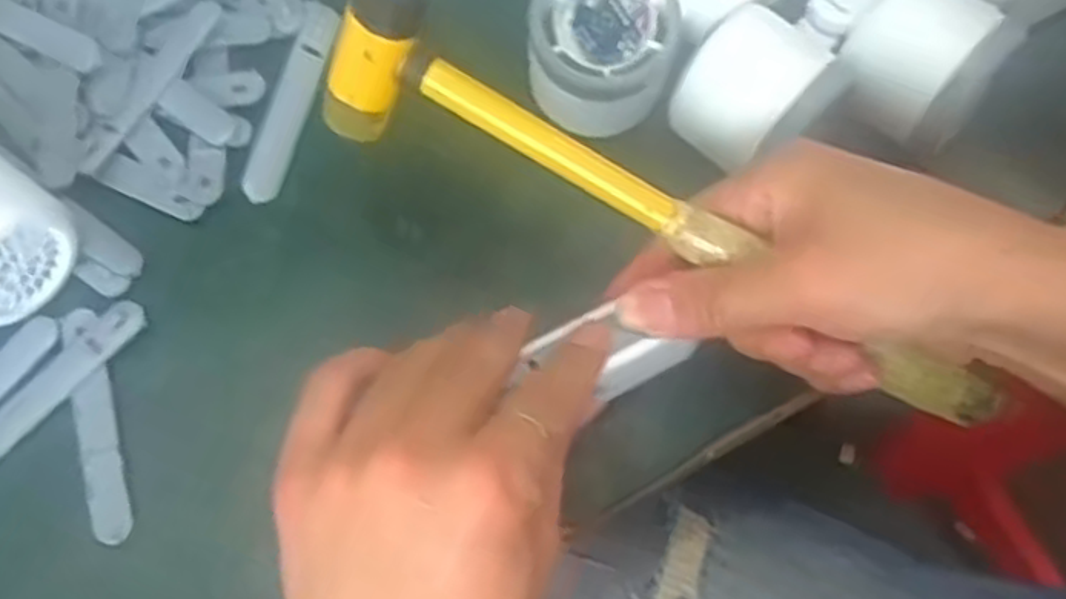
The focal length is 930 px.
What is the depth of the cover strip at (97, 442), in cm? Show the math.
Edges: (76, 310), (116, 547)
Real size ~ 9.4 cm
Size in the image = sqrt((116 - 76)**2 + (547 - 310)**2) = 240 px
Distance = focal length * real size / size in the image = 930 * 9.4 / 240 = 36.4 cm
